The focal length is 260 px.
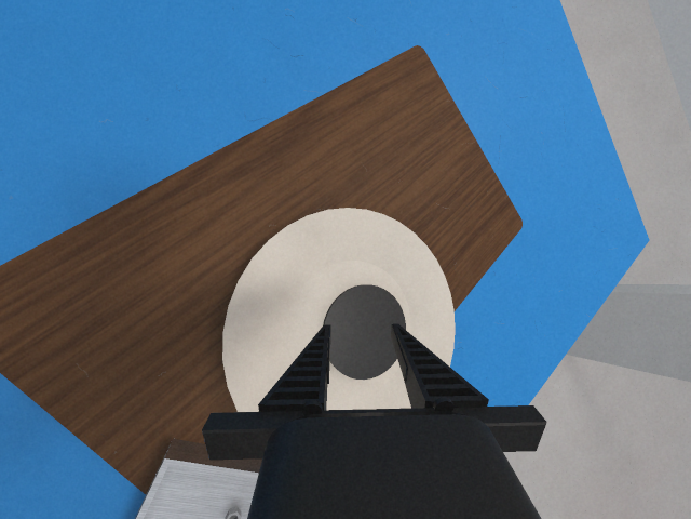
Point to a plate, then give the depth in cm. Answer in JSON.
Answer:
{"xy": [308, 290], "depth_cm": 22.6}

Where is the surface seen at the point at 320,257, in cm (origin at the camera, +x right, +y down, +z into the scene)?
(-2.3, -0.1, 22.9)

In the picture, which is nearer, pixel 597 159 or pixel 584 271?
pixel 584 271

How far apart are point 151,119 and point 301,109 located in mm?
121

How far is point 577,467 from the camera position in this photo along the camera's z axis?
1524 millimetres

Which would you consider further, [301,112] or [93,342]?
[301,112]

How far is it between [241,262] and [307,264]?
0.054m

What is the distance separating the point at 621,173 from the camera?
1.582 ft

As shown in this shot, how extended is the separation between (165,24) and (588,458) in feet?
8.415

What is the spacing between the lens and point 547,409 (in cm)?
146.4

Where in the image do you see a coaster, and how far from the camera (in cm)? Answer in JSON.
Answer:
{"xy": [363, 331], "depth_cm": 23.9}

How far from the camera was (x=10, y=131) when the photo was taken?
0.164 m

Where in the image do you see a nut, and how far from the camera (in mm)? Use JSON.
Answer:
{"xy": [232, 513], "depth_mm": 187}

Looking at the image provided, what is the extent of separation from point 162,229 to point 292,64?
0.191 meters

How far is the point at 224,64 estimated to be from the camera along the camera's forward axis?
0.219m

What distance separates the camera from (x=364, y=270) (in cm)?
24.9

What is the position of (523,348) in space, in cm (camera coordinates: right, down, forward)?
(23.4, 11.7, 33.7)

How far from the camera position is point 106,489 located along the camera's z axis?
16.8 cm

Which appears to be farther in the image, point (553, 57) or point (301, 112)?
point (553, 57)

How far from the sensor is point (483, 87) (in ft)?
1.140
